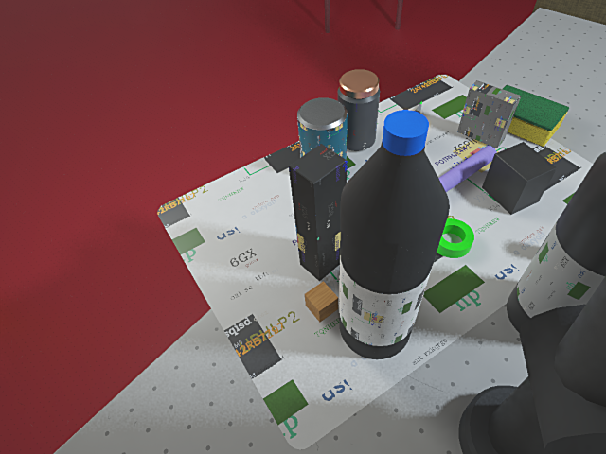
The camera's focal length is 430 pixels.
**Question:** Need depth of pixel <168, 146> from the camera. (Unit: inches) A rough figure will do. Leave out the unit.
**Answer:** 73

**Question:** What is the direct line distance between the box at <488, 113> and the can at <323, 126>? (Unit: inches) A rough figure will do. Leave out the unit.
**Answer:** 11

**Question:** What's the distance from my viewpoint to the can at <323, 126>? (Unit: inches) A rough figure will do. Leave out the unit.
**Answer:** 24

**Question:** What's the range from the camera to pixel <184, 120>? (Unit: inches) A rough figure will do. Leave out the unit.
**Answer:** 77

**Question:** What's the distance from my viewpoint to the box at <488, 113>? (Unit: inches) A rough figure will do. Leave out the unit.
**Answer:** 27

**Question:** I'd like to know the distance between pixel <572, 283> and pixel <184, 120>. (Unit: inches) A rough figure will do. Leave out the unit.
**Answer:** 71

